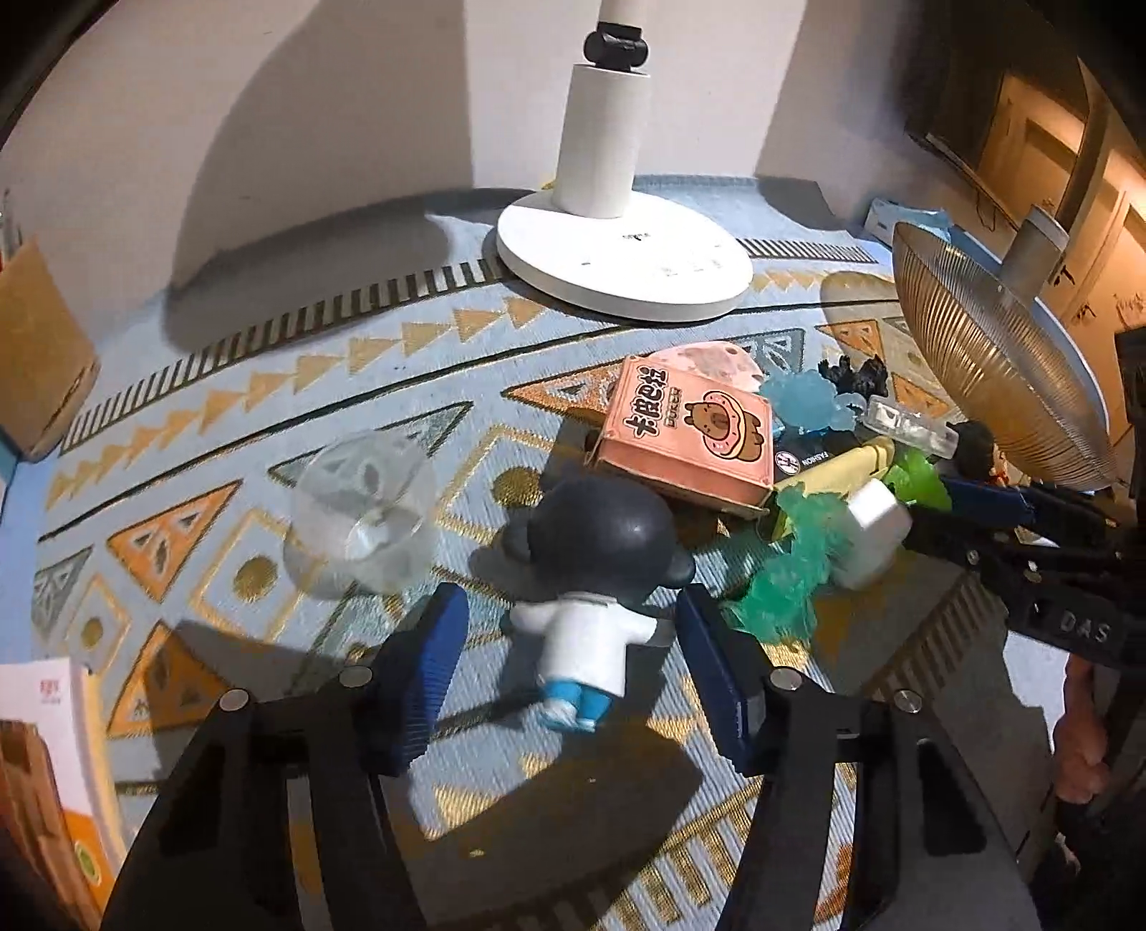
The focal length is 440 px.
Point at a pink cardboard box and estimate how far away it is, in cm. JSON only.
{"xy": [685, 437], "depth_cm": 12.9}
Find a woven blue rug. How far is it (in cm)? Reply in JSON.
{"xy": [287, 401], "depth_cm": 16.2}
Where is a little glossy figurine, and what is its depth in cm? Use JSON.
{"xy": [591, 594], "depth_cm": 10.9}
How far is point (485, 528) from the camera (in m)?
0.141
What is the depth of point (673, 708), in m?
0.115
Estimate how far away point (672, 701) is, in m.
0.116
